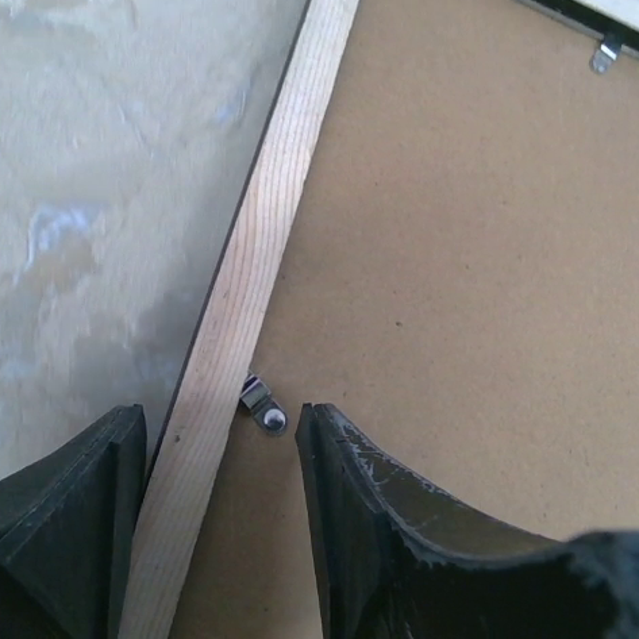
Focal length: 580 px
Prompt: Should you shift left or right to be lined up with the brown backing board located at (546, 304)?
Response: Easy: right.

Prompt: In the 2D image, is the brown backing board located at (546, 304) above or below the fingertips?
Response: In the 2D image, the brown backing board located at (546, 304) is above the fingertips.

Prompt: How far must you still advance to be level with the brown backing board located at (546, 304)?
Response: Roughly 5.5 cm.

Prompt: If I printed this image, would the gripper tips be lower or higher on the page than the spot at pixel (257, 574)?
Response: In the image, the gripper tips appear higher than the spot at pixel (257, 574).

